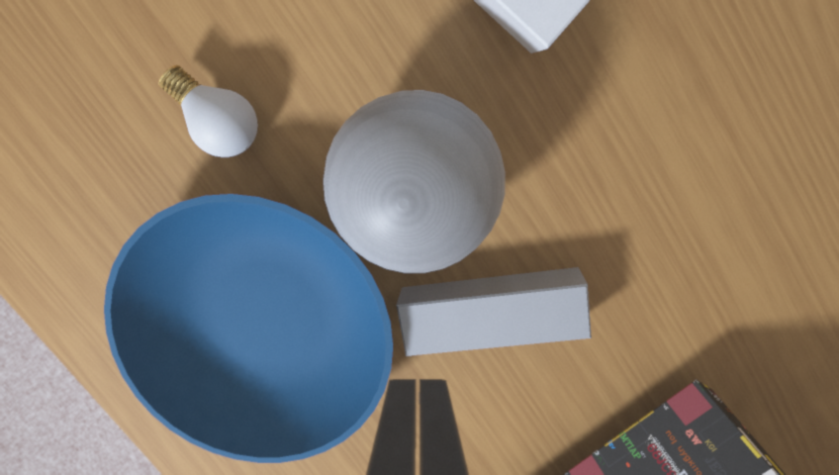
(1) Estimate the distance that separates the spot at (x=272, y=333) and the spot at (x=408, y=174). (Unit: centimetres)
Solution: 13 centimetres
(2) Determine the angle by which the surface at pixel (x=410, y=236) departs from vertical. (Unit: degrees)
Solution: 67 deg
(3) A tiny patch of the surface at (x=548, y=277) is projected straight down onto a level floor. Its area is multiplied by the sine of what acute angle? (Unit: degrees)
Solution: 0 deg
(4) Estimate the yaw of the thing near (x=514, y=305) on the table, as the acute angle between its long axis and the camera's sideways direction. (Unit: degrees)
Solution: 9 deg
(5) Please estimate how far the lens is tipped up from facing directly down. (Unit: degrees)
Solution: 18 deg
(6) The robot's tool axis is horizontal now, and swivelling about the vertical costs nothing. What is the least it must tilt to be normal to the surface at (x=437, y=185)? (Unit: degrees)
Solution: 67 deg
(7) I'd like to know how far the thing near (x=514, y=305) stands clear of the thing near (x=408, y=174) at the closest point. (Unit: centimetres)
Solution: 2 centimetres
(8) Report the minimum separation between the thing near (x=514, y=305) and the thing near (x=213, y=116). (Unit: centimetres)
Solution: 9 centimetres
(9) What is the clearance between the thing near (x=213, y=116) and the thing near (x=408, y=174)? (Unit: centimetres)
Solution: 4 centimetres
